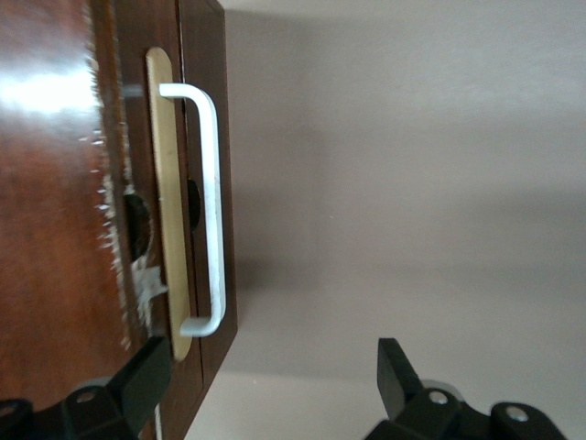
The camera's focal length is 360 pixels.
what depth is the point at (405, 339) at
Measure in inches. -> The point at (405, 339) sits about 15.6 in away.
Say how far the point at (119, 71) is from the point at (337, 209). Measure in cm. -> ~24.4 cm
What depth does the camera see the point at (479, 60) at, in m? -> Roughly 0.326 m.
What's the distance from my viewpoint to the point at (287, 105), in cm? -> It's about 35.4 cm away.
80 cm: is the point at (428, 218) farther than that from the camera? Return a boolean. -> false
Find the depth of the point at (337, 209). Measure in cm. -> Depth: 37.2 cm.
